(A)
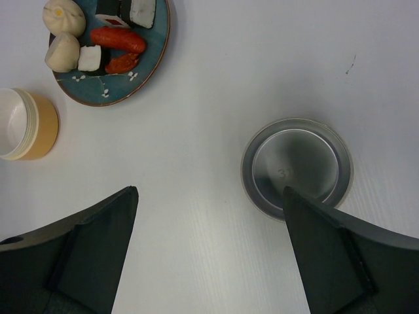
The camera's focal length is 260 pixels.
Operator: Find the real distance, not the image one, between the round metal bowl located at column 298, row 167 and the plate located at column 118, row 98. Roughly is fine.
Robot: About 26 centimeters
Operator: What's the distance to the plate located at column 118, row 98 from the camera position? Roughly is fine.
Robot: About 36 centimeters
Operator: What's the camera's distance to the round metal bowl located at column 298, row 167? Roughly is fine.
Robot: About 31 centimeters
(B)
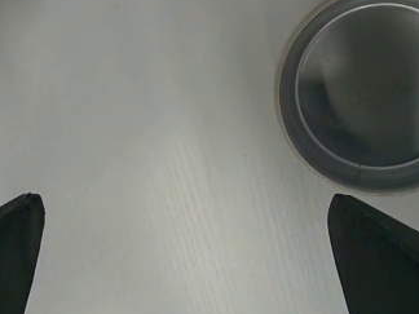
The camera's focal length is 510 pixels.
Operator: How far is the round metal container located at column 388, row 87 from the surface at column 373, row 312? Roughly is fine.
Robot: About 22 centimeters
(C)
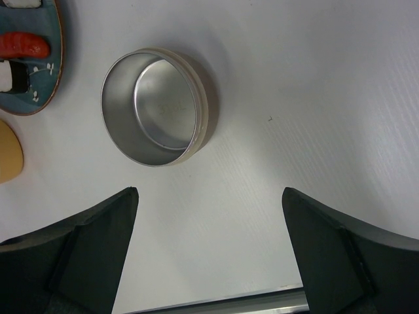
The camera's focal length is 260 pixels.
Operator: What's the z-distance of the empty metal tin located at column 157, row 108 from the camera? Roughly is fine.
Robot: About 29 centimeters
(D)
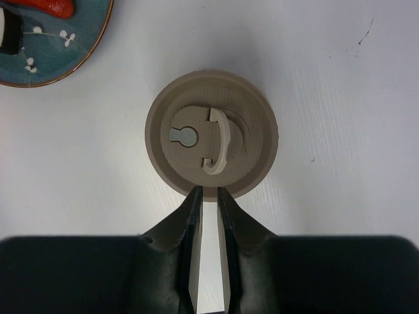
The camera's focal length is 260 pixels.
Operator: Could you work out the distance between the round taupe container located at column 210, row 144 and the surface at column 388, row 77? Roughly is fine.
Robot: About 19 centimeters
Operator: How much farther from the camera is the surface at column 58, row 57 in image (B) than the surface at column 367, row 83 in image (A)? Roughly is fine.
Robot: 8 centimeters
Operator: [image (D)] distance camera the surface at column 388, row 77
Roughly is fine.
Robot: About 25 centimeters
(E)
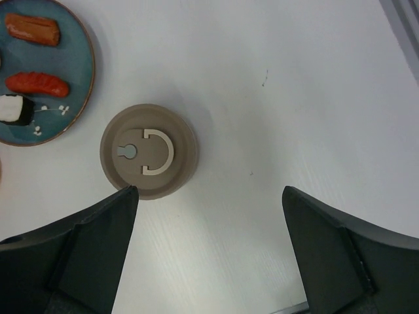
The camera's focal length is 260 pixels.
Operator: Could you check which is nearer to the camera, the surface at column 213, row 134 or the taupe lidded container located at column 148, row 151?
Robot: The taupe lidded container located at column 148, row 151
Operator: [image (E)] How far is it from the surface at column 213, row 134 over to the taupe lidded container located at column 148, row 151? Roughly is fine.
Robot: About 10 centimeters
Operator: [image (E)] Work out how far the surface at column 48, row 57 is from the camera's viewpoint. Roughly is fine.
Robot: About 38 centimeters
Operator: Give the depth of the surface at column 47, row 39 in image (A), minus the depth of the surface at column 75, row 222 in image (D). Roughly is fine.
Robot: 11 centimeters
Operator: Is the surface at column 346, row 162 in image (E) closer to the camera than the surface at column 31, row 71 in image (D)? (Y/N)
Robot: N
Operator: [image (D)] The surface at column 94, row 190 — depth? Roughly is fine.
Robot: About 32 centimeters
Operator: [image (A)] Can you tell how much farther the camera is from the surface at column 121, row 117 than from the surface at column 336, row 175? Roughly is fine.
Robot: About 10 centimeters
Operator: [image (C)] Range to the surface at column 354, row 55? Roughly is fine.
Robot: About 21 centimeters
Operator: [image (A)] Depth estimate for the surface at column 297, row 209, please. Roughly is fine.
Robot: About 13 centimeters
